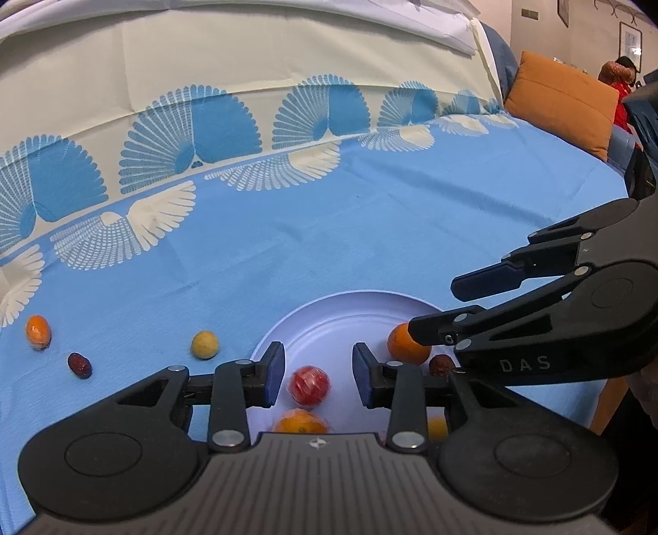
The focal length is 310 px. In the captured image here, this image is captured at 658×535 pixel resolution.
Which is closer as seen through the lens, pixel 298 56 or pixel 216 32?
pixel 216 32

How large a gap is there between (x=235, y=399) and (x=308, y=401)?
0.150m

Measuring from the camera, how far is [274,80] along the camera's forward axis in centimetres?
51.7

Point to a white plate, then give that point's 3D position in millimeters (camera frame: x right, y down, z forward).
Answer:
[349,309], at (28, 32, 286)

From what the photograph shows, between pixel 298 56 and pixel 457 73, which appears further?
pixel 457 73

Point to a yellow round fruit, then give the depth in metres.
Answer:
(205, 345), 0.264 metres

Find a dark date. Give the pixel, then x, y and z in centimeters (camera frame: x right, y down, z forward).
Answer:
[79,365], at (-24.5, 9.2, 23.0)

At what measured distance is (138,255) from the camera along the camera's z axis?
37.3cm

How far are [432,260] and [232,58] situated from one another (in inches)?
19.59

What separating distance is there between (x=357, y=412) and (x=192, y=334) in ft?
0.578

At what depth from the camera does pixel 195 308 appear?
311 mm

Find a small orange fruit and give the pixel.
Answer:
[38, 331]

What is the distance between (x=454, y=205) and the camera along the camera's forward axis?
448 millimetres

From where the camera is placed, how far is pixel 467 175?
1.736ft

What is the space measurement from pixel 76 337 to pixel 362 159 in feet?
1.840

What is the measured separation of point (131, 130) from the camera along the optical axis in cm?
40.0

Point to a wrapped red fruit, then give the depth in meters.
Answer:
(309, 386), 0.215 meters

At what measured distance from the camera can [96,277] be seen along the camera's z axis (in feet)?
1.128

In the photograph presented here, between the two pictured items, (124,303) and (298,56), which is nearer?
(124,303)

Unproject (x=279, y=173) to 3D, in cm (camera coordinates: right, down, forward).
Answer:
(-7.3, -18.0, 52.2)

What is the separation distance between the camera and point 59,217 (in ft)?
1.205

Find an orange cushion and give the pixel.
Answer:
(559, 103)

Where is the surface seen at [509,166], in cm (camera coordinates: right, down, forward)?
(44.7, -25.7, 59.0)
